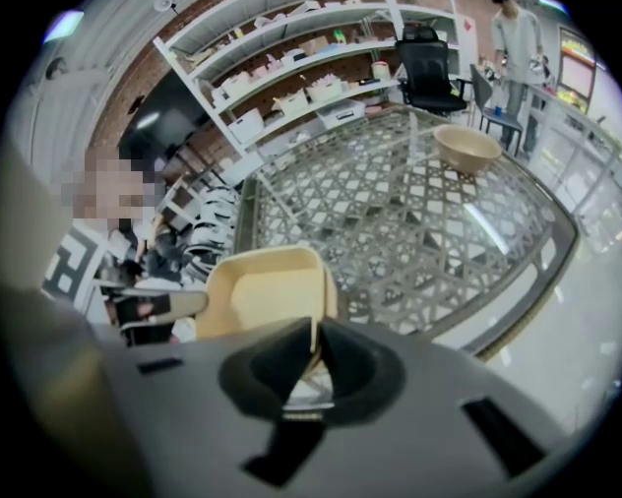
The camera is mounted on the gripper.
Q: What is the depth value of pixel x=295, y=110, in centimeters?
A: 103.5 centimeters.
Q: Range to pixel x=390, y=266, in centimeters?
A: 16.6 centimeters.
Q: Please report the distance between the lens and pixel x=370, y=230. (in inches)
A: 7.8 inches.
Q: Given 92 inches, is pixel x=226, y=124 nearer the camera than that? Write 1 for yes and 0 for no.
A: 1
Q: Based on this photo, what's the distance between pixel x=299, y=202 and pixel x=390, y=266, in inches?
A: 8.2 inches.
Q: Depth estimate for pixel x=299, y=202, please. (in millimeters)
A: 292 millimeters.
